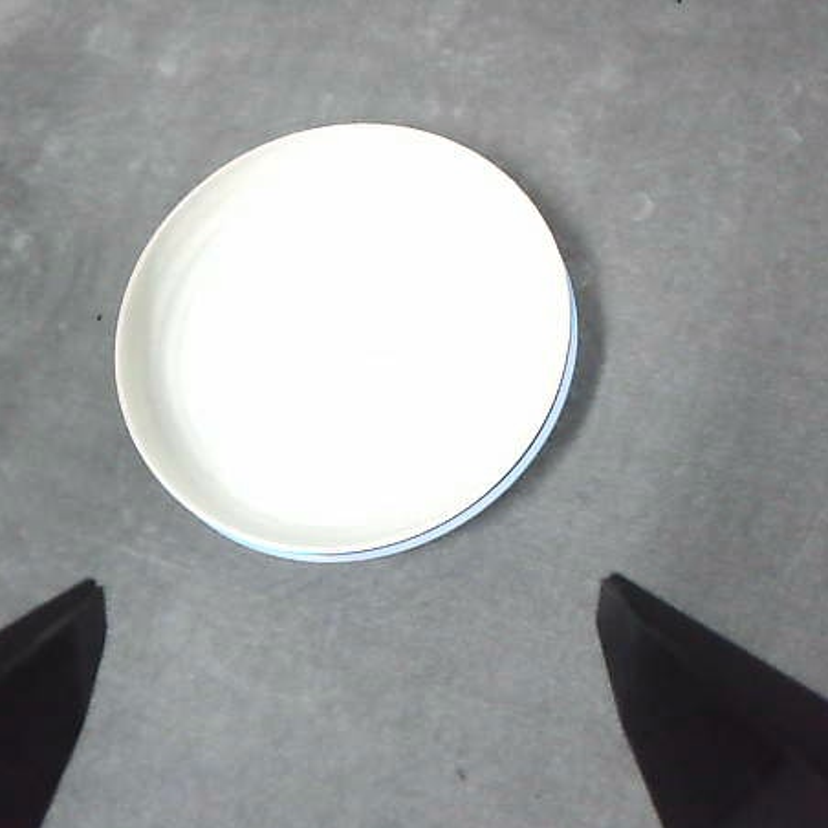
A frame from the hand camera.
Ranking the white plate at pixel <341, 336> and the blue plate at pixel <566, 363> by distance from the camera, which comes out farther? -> white plate
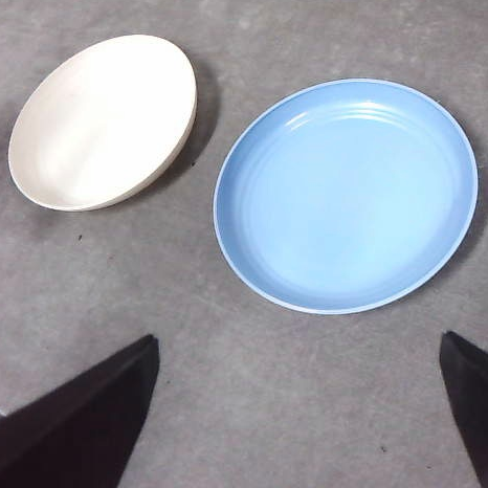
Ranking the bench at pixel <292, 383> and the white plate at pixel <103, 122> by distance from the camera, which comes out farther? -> white plate
